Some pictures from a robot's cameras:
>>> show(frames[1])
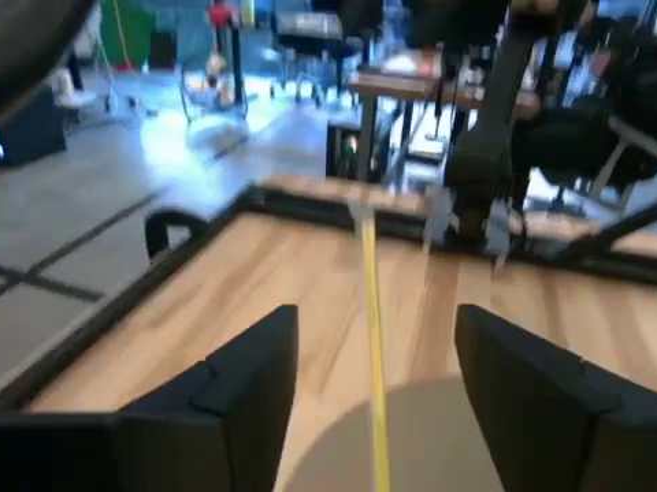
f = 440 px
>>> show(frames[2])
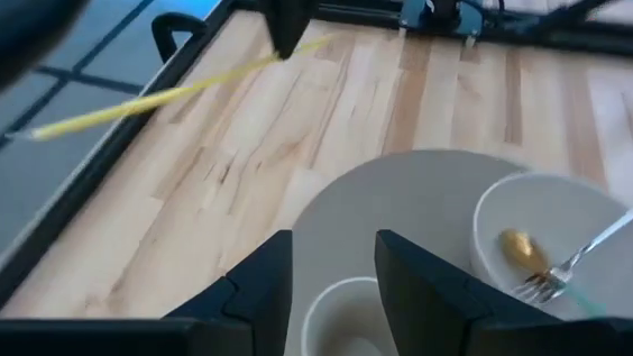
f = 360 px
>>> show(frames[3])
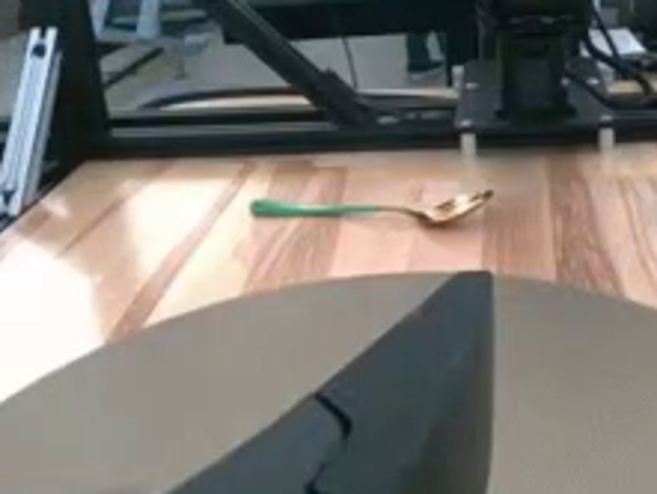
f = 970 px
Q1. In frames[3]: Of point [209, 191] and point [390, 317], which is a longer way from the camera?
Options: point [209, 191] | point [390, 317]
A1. point [209, 191]

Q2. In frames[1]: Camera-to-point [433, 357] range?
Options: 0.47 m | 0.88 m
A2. 0.47 m

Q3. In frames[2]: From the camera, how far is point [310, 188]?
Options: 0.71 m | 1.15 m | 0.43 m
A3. 0.43 m

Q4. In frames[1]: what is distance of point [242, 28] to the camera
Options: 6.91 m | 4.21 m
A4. 4.21 m

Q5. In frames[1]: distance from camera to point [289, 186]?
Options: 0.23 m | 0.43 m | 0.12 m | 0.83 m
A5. 0.83 m

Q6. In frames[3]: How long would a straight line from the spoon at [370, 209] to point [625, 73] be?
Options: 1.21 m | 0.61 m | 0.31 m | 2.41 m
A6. 0.31 m

